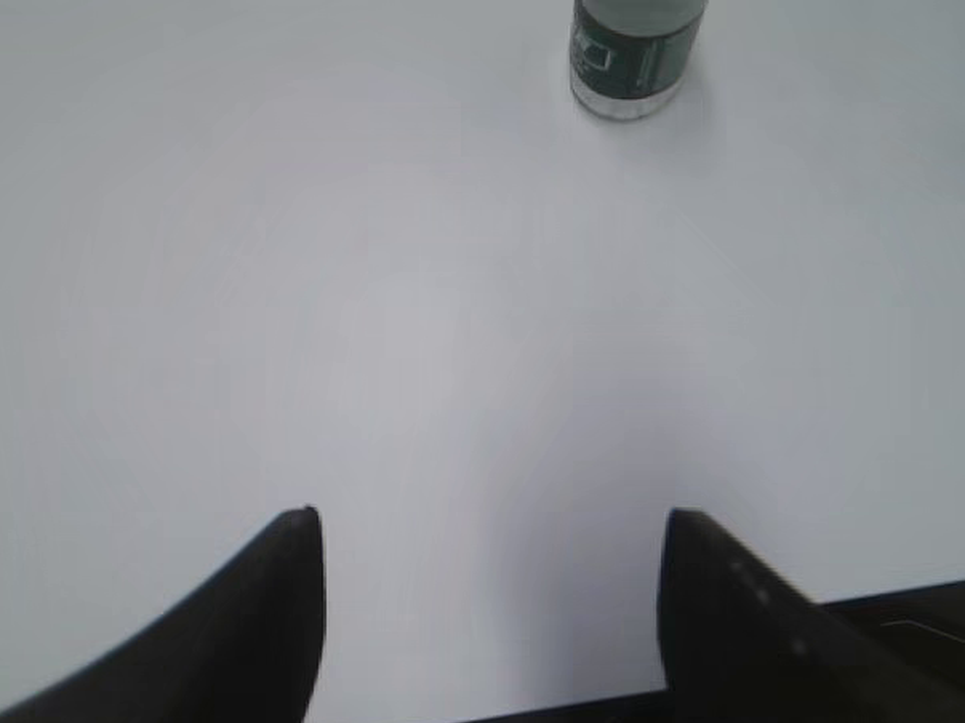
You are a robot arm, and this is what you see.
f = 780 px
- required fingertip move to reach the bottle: Right: 64 millimetres, up: 79 millimetres, forward: 268 millimetres
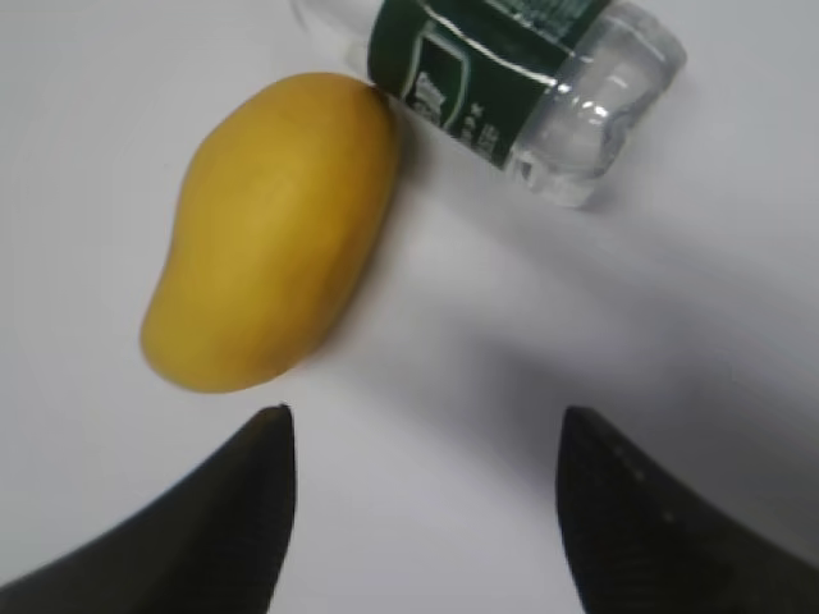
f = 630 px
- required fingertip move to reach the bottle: Right: 32 millimetres, up: 65 millimetres, forward: 79 millimetres
